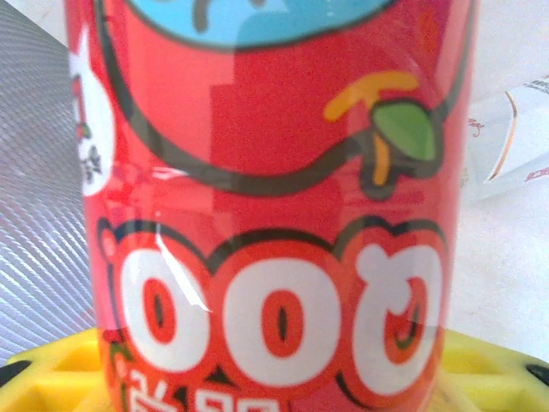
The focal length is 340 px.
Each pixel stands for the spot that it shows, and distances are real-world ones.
A straight line from pixel (504,369) to pixel (485,219) would be 24.7 centimeters long.
Out of pixel (475,286) and pixel (78,372), the one further from the camera is pixel (475,286).
By my estimate, pixel (504,369) is 6.2 centimeters from the camera.
Comparing pixel (526,215) and pixel (99,371), the smaller distance from the camera belongs to pixel (99,371).
By my estimate, pixel (485,219) is 27.1 centimeters from the camera.
From the viewpoint of this photo, pixel (173,120) is 4.9 centimeters away.
